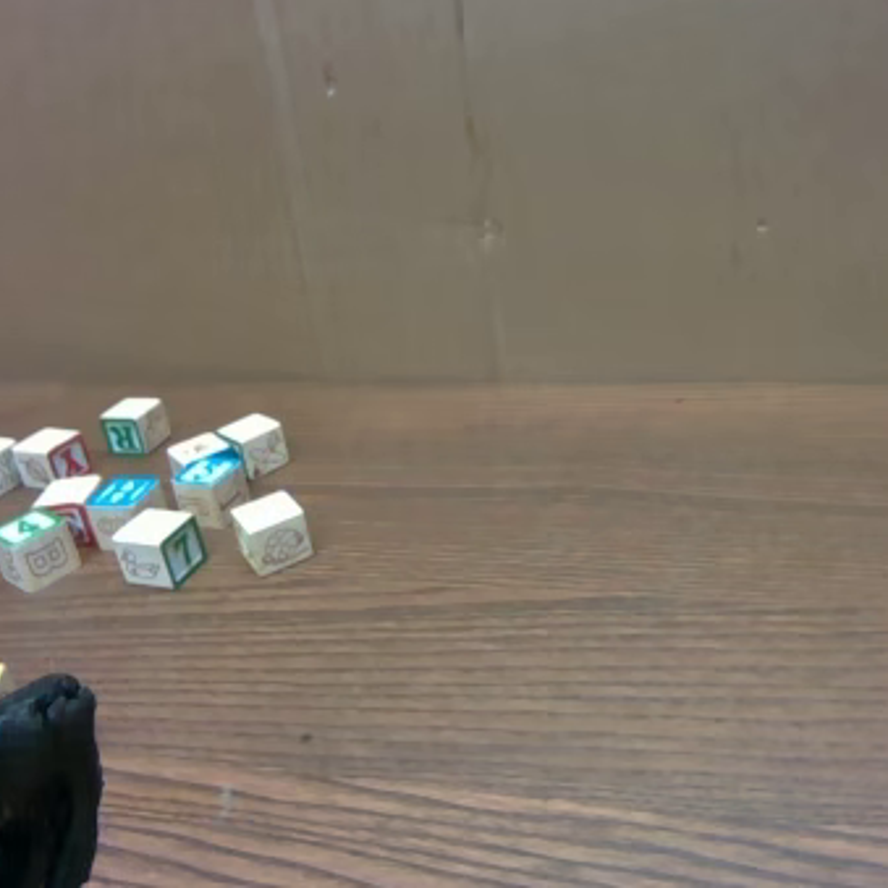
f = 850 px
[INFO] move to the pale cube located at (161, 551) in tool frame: left 20 centimetres / down 17 centimetres / forward 29 centimetres
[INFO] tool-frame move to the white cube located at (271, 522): left 14 centimetres / down 16 centimetres / forward 30 centimetres
